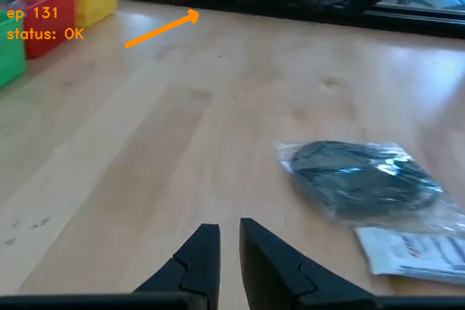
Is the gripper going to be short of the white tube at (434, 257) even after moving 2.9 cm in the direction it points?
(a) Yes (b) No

a

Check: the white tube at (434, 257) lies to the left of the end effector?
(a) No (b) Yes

a

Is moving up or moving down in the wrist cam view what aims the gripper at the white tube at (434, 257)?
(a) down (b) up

a

